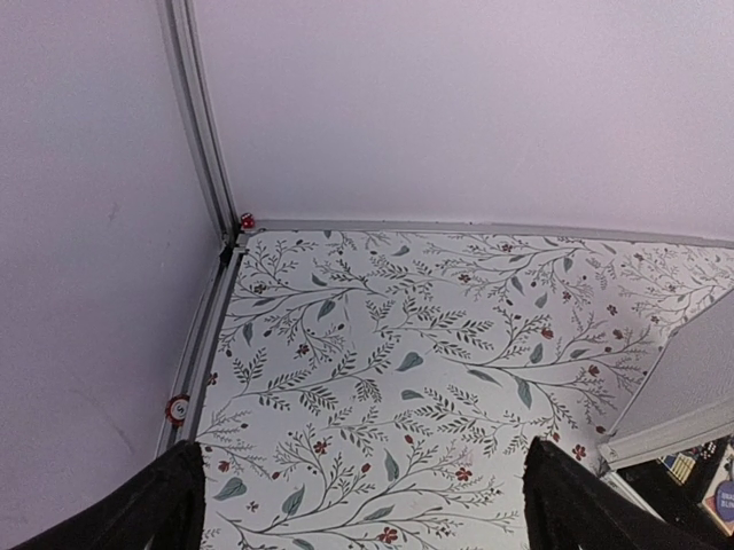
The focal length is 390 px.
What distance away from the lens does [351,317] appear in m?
0.45

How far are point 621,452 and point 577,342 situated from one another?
173 mm

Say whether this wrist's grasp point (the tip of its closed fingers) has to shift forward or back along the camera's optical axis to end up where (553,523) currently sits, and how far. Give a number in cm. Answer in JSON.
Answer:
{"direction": "back", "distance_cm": 1.9}

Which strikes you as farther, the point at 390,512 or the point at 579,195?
the point at 579,195

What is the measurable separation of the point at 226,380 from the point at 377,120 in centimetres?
35.7

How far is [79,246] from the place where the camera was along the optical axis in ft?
0.87

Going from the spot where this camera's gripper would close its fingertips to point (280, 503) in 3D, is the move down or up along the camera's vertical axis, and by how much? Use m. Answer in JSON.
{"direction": "down", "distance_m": 0.161}

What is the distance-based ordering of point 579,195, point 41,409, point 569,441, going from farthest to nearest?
point 579,195, point 569,441, point 41,409

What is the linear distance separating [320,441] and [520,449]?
0.20 metres

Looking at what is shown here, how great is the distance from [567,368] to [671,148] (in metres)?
0.39

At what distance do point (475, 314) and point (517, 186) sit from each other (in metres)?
0.21

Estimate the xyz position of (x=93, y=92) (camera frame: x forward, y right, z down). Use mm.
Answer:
(257, -232, -153)

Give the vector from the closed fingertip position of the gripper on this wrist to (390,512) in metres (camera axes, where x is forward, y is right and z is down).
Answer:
(0.209, 0.024, 0.165)

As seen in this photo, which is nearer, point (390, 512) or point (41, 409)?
point (41, 409)

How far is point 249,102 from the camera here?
1.473 ft

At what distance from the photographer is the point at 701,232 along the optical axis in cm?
56.4

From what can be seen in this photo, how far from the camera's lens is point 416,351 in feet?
1.38

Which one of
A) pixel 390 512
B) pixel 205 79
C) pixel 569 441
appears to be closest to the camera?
pixel 390 512

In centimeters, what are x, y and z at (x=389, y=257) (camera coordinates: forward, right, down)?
(51.6, 3.4, -1.7)

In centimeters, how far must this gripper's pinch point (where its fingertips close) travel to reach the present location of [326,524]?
26.8

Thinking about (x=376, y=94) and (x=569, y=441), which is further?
(x=376, y=94)

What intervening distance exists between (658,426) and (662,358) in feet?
0.52

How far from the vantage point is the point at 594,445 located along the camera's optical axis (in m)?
0.33

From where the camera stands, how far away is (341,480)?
32.4 cm

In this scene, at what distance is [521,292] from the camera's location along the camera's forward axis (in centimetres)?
47.4

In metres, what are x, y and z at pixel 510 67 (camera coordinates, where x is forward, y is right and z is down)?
(0.404, 0.177, -0.244)

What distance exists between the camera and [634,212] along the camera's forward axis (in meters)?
0.55
